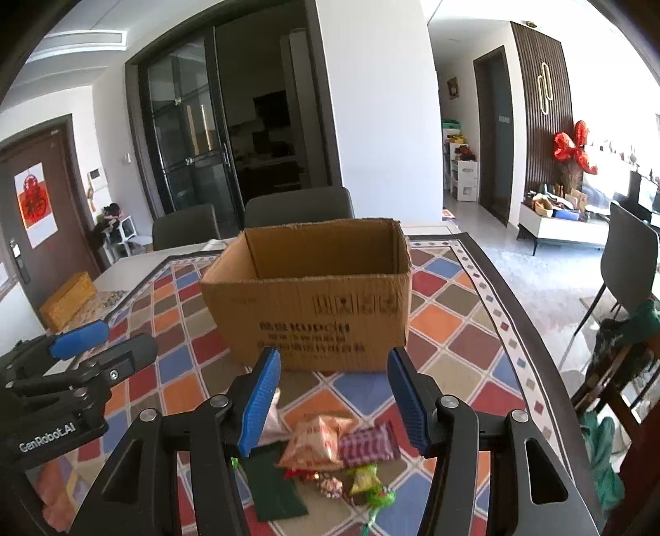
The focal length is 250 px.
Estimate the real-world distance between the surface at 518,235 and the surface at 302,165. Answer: 213.3 centimetres.
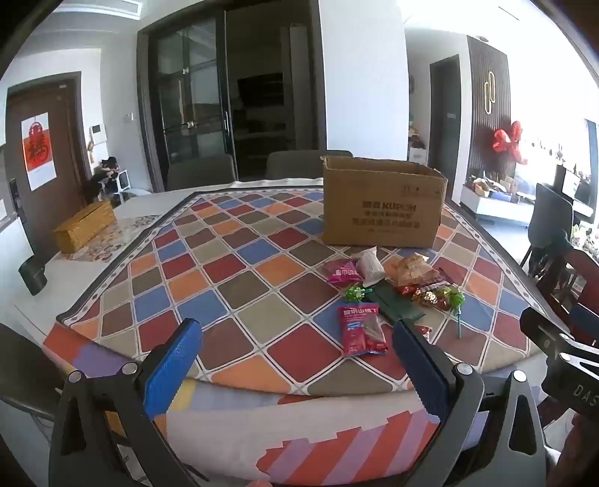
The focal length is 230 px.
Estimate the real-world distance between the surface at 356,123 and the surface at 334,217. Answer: 130.3 centimetres.
